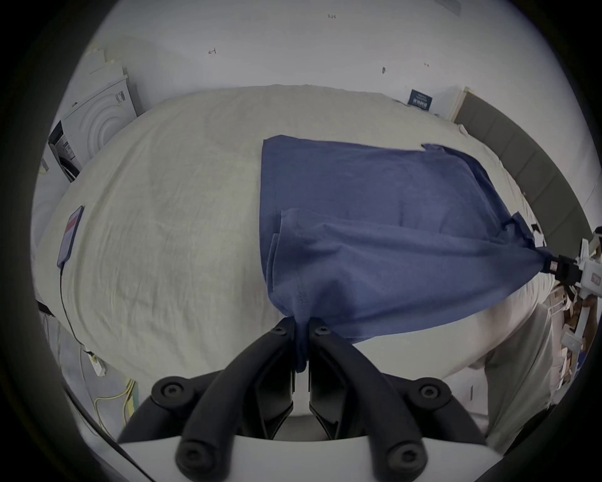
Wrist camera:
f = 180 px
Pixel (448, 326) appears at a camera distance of fifteen centimetres.
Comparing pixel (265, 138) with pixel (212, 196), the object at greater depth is pixel (265, 138).
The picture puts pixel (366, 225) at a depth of twenty centimetres.
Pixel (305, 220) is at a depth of twenty centimetres.
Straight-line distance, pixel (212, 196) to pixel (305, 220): fourteen centimetres.
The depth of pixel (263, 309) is sixteen centimetres.
